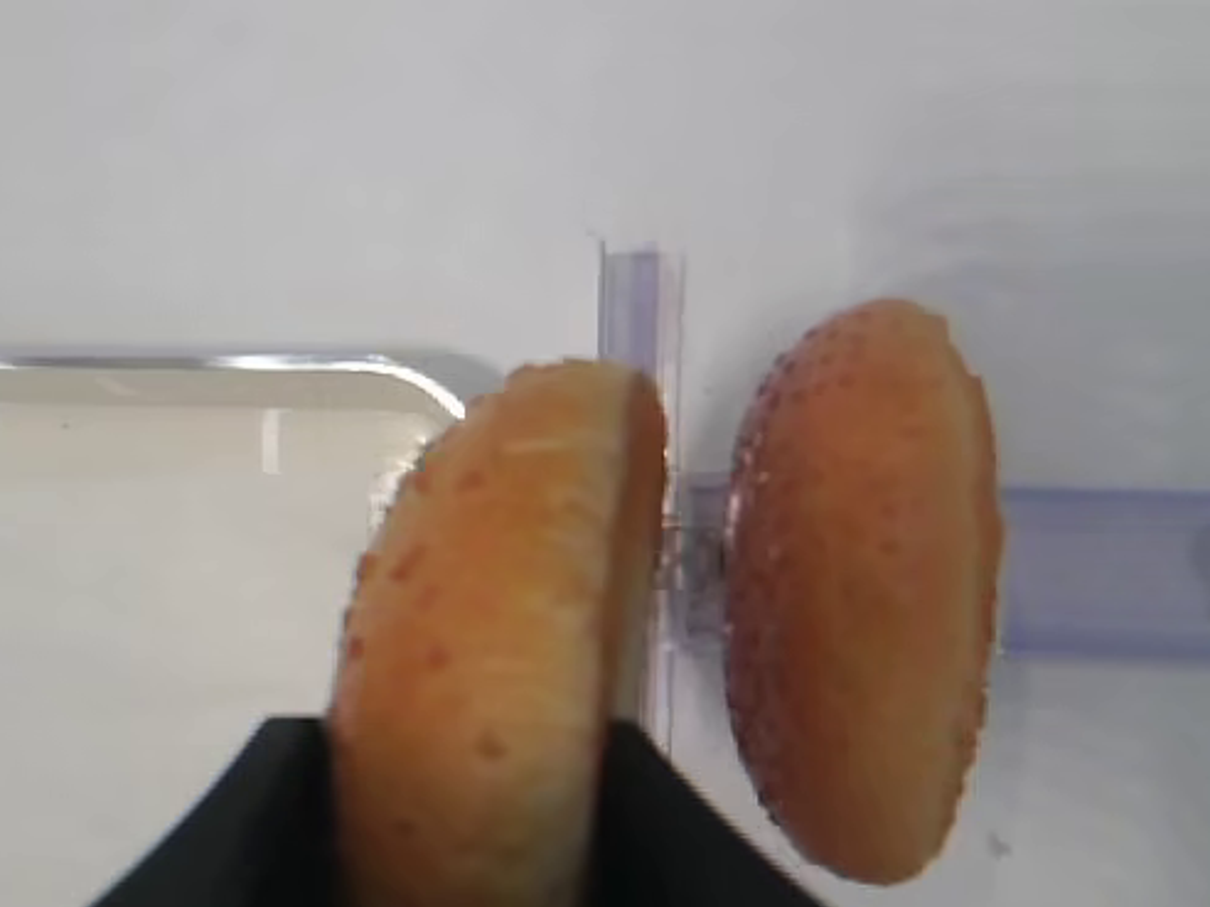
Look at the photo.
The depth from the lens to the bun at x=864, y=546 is 0.17 m.
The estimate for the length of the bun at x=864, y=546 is 0.09 m.
